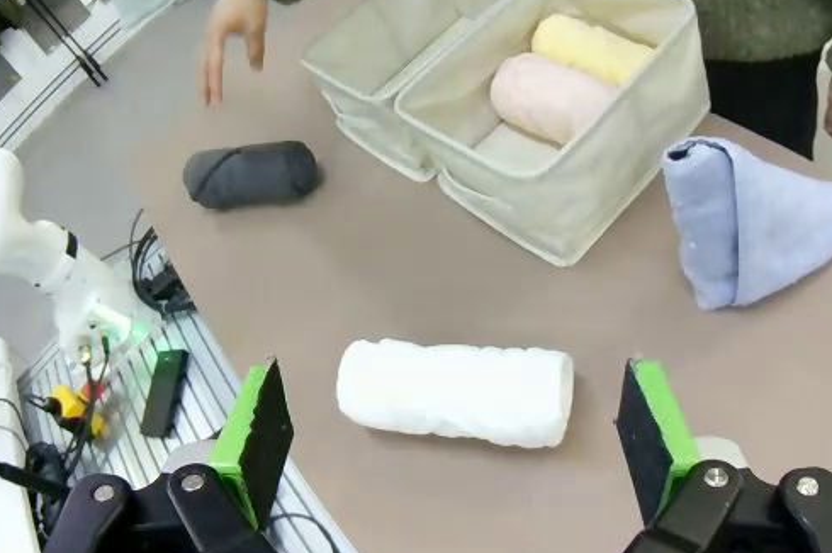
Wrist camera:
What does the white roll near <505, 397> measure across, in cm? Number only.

8.2

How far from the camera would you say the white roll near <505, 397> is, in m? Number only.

0.474

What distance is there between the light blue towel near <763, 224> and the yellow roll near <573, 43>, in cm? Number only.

33.5

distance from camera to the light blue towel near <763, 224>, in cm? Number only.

44.7

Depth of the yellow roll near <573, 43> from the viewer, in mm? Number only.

690

